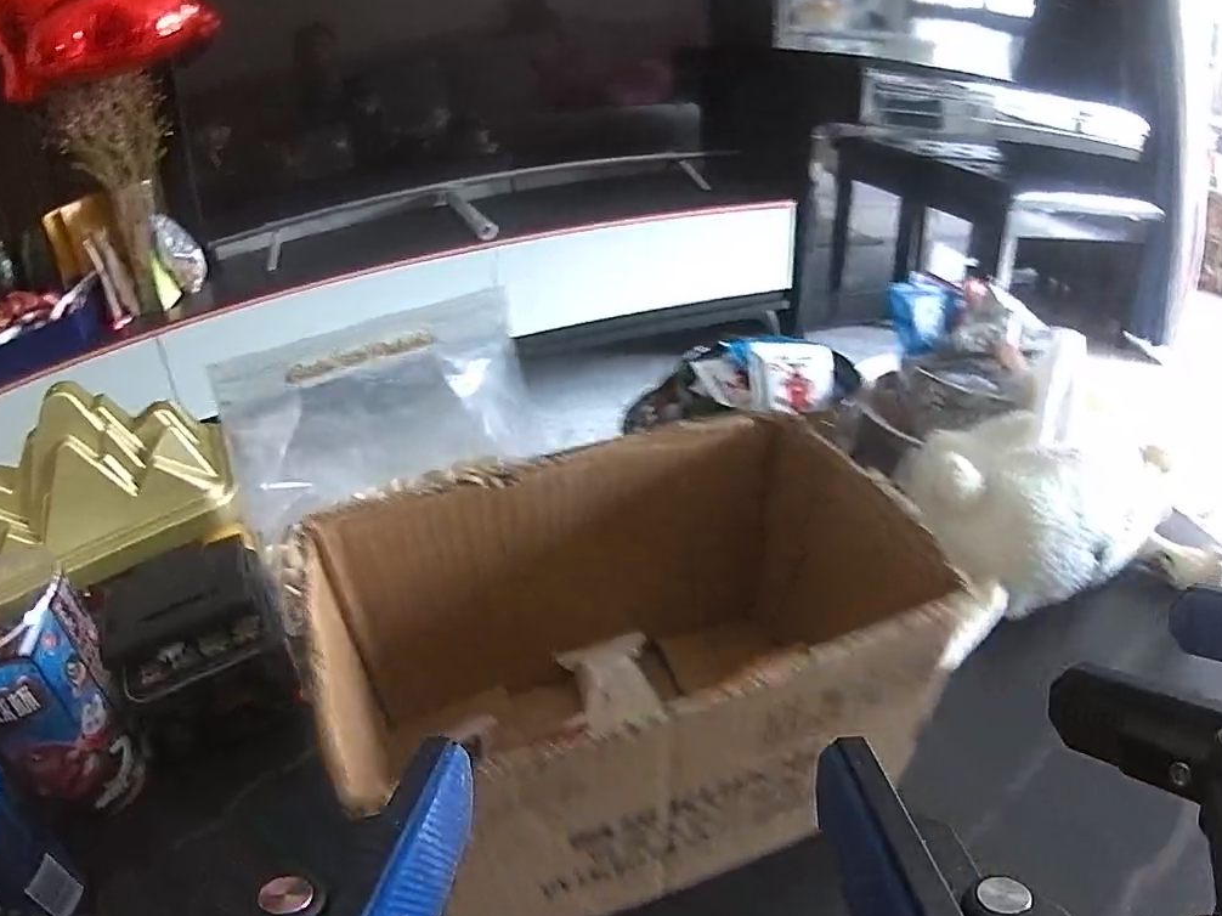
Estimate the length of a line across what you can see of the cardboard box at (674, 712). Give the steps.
Real size ≈ 20.1 cm
Edge pixels: (590, 448), (725, 870)
Size in pixels = √((725 - 590)² + (870 - 448)²) = 443 px
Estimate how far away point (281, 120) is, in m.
1.187
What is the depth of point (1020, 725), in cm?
39.0
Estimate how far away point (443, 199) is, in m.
1.449
